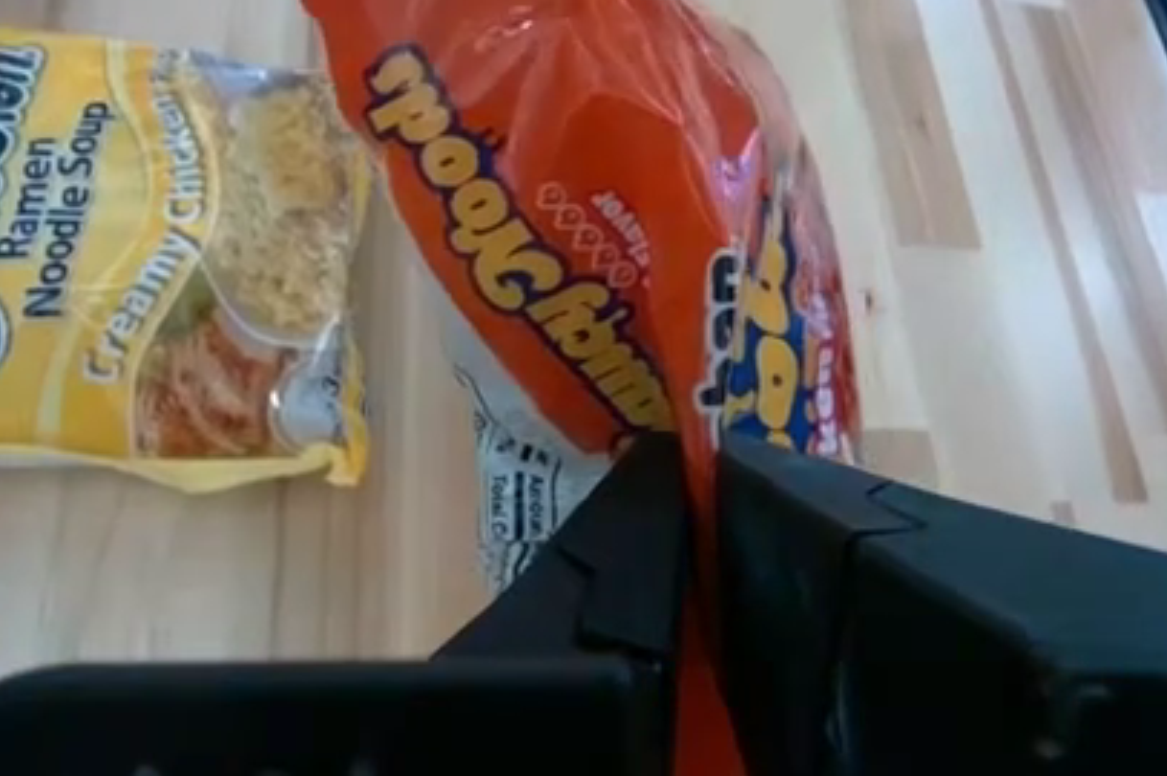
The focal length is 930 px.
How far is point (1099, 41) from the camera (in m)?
0.46
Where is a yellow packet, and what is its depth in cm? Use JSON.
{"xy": [125, 331], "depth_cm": 22.5}
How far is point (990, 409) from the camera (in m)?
0.34
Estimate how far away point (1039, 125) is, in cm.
41.7
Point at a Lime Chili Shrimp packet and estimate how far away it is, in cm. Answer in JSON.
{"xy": [573, 116], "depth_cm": 9.6}
